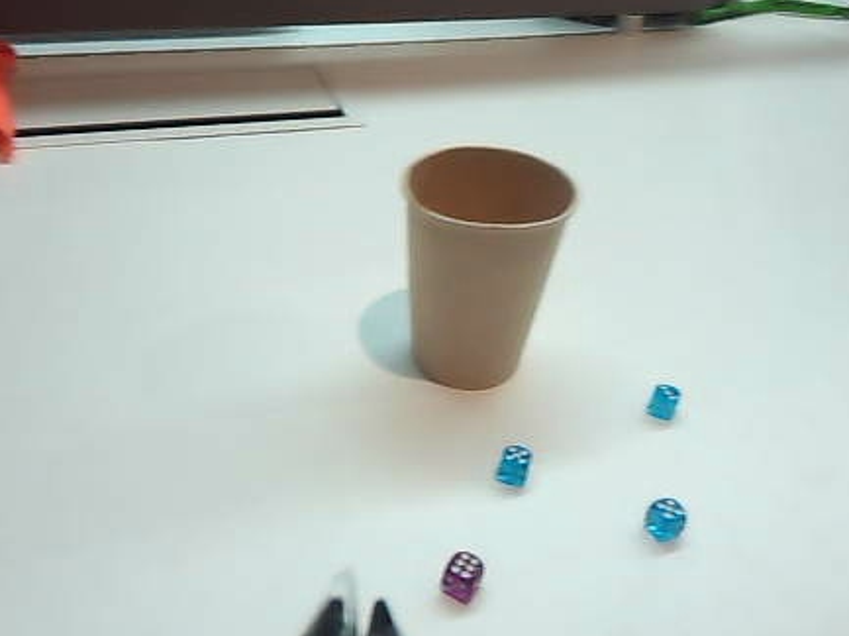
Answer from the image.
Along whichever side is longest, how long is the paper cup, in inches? 4
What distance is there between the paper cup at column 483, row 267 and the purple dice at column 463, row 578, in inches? 5
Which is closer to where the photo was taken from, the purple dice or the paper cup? purple dice
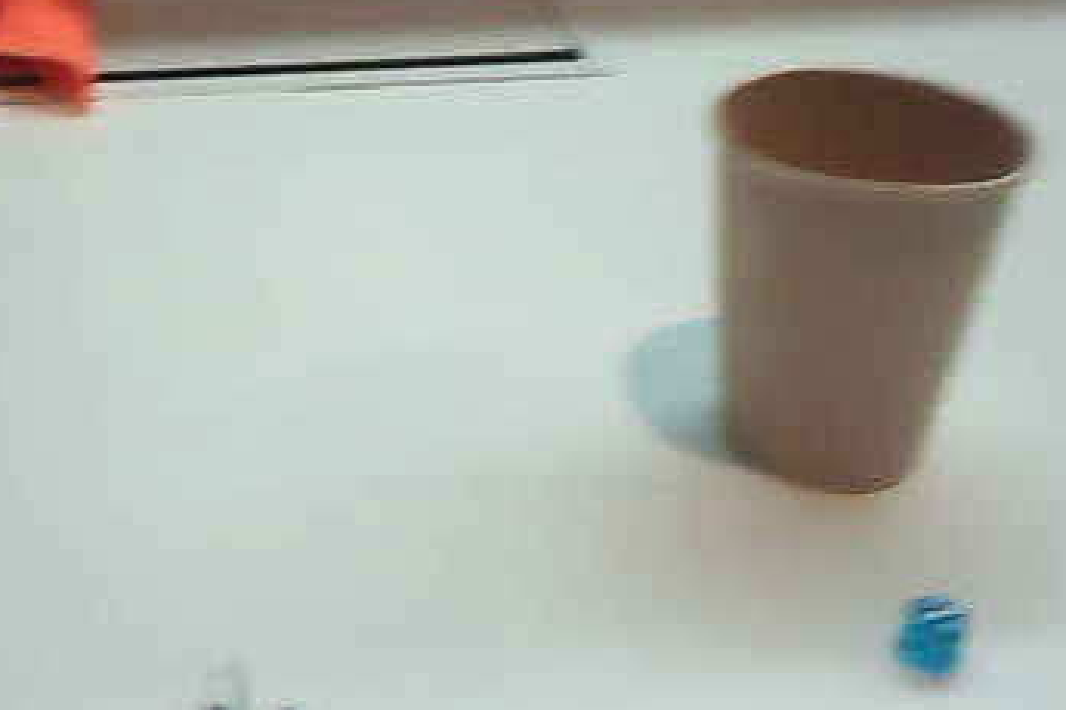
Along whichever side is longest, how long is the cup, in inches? 4
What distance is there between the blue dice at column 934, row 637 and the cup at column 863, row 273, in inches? 3
